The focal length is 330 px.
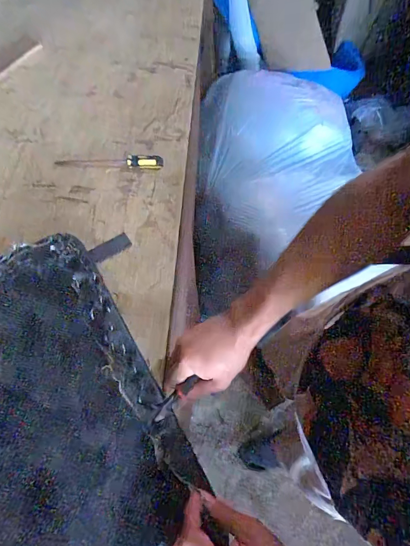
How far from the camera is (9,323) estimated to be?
0.390 metres

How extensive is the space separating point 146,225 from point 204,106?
30.27 inches

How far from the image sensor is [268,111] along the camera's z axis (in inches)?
46.76

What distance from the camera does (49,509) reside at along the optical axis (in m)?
0.304

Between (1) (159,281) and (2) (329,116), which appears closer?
(1) (159,281)

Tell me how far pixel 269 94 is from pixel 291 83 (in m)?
0.103

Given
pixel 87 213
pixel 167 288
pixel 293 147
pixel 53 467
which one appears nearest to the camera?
pixel 53 467

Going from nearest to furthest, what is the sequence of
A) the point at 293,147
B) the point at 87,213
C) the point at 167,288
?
1. the point at 167,288
2. the point at 87,213
3. the point at 293,147

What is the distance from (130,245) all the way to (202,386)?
25.1cm

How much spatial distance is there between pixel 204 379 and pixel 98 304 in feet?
0.518

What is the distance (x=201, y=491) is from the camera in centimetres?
30.9

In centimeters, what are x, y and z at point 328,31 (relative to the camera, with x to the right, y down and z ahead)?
(44.8, -88.1, 125.8)

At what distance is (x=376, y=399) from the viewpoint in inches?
12.66

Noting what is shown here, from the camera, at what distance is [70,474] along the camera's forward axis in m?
0.319

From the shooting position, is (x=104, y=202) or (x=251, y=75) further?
(x=251, y=75)

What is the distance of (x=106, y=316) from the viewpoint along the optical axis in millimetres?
396

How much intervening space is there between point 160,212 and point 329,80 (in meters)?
1.714

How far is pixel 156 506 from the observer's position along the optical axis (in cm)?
30.6

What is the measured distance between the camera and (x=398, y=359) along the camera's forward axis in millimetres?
310

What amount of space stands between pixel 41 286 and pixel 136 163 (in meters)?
0.269

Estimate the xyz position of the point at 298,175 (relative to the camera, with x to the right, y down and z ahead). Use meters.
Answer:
(0.300, -0.316, 1.092)

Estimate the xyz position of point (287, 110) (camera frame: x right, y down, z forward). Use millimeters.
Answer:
(280, -558, 1169)

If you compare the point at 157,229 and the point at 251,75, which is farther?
the point at 251,75
